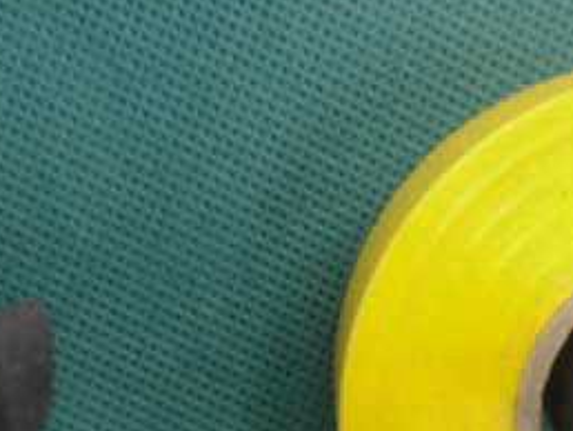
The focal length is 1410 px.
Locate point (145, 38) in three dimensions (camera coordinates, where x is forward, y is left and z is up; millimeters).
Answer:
(161, 16, 20)

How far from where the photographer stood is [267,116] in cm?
16.1

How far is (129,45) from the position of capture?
0.160m

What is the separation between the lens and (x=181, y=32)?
0.526ft

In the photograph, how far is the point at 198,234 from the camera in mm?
163

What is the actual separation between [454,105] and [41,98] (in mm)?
47

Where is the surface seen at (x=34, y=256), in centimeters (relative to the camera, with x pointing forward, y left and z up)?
(16.3, 2.9, -0.5)

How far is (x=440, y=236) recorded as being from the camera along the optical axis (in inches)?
5.55

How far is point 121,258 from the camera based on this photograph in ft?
0.535

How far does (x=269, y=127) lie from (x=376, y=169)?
0.013 metres

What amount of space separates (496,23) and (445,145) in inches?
0.61

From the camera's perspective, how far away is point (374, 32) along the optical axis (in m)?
0.161

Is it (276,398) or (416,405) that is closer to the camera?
(416,405)

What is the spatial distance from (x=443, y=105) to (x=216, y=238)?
0.030 meters

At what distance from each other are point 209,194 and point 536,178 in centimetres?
4.0

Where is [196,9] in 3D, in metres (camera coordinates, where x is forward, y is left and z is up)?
(0.160, 0.010, 0.023)

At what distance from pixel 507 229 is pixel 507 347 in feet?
0.039

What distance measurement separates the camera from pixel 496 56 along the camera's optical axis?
16.1cm

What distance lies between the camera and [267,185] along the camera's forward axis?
0.533 feet
